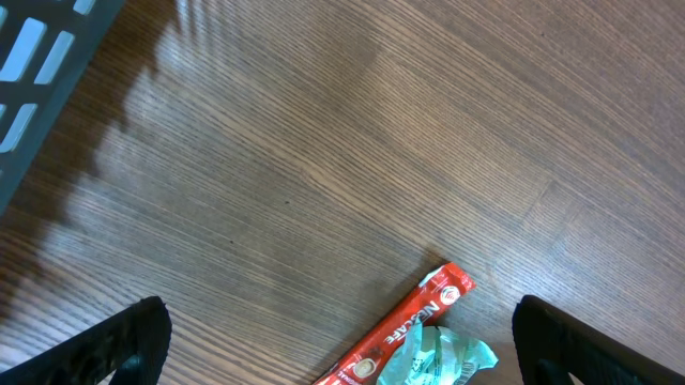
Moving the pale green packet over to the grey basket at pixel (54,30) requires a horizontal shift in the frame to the left.
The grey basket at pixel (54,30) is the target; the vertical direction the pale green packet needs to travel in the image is up.
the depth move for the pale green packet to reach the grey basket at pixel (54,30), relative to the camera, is closer
